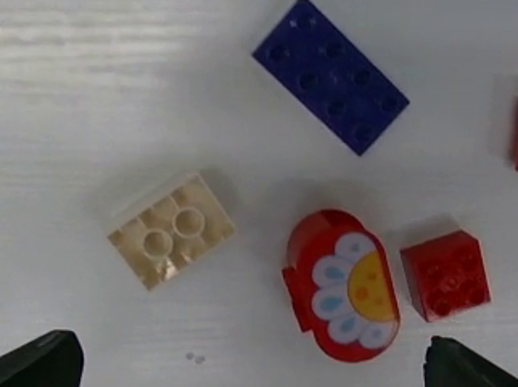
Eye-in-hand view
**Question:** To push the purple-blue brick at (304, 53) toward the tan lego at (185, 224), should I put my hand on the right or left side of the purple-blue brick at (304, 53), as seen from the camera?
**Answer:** right

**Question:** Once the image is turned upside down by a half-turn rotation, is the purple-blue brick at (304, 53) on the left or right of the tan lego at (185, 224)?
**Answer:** left

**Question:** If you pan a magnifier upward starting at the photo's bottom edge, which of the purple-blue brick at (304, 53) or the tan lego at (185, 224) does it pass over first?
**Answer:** the tan lego

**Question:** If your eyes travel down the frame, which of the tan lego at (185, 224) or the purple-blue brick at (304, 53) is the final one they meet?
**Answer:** the tan lego

